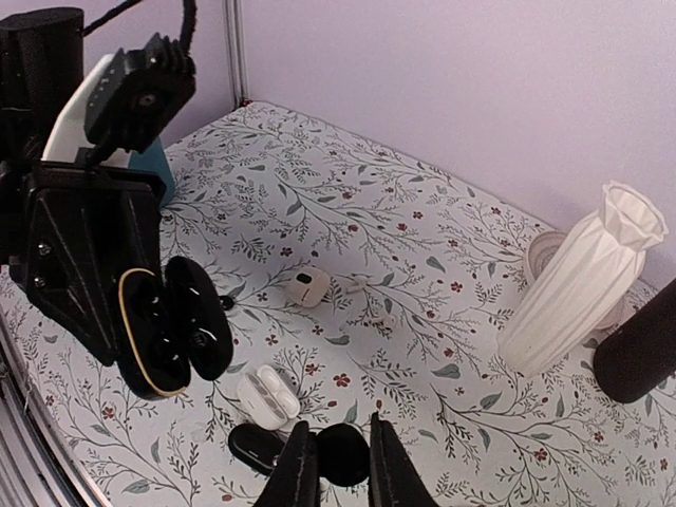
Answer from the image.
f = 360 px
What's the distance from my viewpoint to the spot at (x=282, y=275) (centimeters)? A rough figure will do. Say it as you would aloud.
Forty-seven centimetres
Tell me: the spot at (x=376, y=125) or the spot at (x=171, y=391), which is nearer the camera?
The spot at (x=171, y=391)
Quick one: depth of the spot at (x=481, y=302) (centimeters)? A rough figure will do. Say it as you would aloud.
Forty-five centimetres
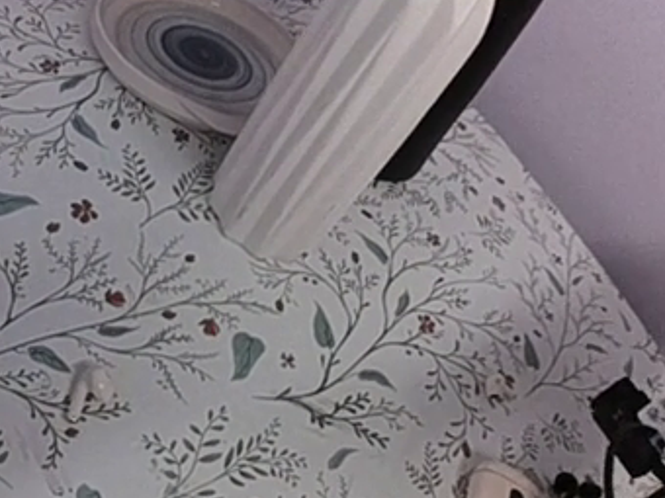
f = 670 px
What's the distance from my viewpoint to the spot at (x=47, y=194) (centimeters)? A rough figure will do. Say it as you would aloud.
Thirty-six centimetres
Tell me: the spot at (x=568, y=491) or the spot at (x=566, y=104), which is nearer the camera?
The spot at (x=568, y=491)
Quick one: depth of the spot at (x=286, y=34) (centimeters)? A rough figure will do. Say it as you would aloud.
Fifty-seven centimetres
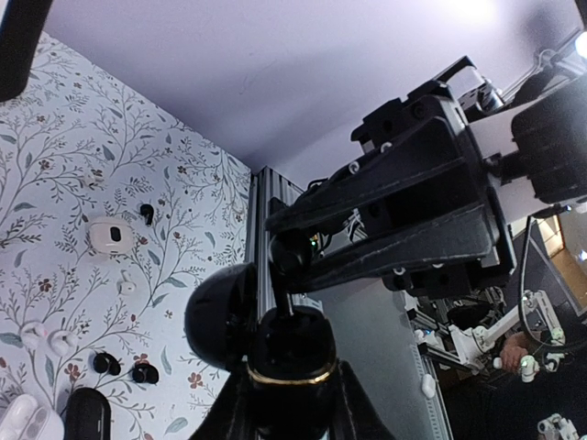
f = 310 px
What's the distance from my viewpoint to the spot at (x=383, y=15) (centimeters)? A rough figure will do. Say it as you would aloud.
Fifty-one centimetres
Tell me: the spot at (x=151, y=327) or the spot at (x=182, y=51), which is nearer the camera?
The spot at (x=151, y=327)
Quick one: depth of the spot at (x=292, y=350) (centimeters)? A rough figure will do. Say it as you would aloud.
Eight centimetres
